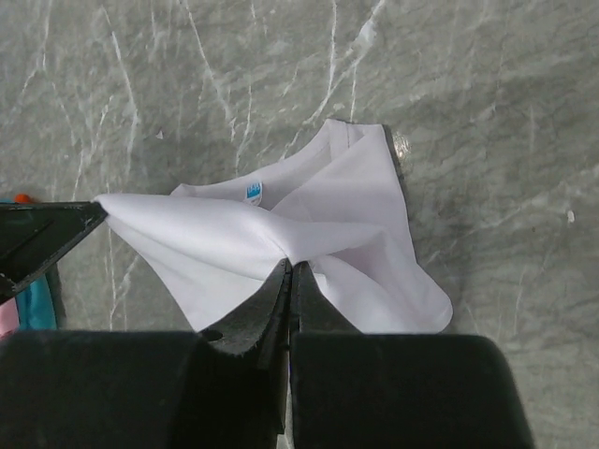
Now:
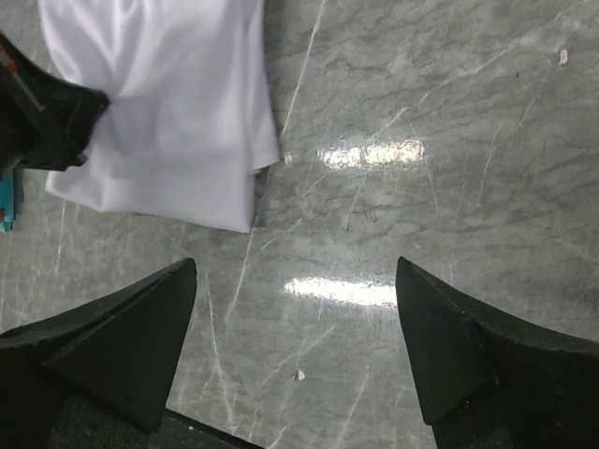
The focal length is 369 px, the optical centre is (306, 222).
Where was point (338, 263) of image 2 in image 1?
hidden
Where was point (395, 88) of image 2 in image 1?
[426, 234]
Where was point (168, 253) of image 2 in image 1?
hidden
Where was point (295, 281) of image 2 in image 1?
hidden
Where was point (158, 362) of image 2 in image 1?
on the gripper
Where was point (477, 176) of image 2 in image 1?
[511, 309]
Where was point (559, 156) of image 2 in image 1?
[579, 296]
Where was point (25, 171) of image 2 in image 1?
[63, 290]
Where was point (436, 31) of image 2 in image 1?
[456, 189]
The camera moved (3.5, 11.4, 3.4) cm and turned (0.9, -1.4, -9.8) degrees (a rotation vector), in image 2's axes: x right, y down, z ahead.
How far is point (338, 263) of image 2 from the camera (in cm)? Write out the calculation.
Same point in image 1: hidden, so can't triangulate
Depth ≈ 26.1 cm
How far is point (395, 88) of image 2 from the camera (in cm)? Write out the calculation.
Same point in image 1: (426, 234)
Lens distortion: small
With the camera's turn undone = (426, 234) rotated by (-0.9, 1.4, 9.8) degrees = (432, 261)
Shift in y = 261 − 88 = 173 px
Pixels from centre = 261 − 222 = 39 px
Depth = (focal length × move down − pixels from centre × move ahead) / shift = (369 × 11.4 − 39 × 3.4) / 173 = (4206.6 − 132.6) / 173 = 4074 / 173 = 23.5 cm
